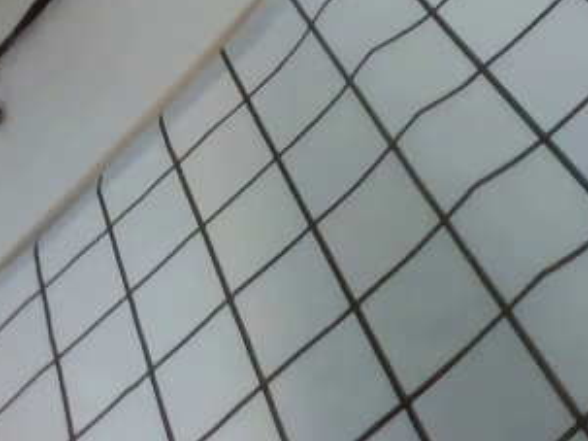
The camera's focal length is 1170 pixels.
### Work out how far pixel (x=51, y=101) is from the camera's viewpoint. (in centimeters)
About 63.7 cm.

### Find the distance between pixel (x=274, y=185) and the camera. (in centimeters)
About 45.3 cm.

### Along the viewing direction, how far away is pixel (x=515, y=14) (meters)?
About 0.406 m.

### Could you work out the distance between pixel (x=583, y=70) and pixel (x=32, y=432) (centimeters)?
About 25.8 cm.

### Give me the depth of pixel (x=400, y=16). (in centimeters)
About 45.4 cm.

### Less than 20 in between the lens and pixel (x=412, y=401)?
Yes.

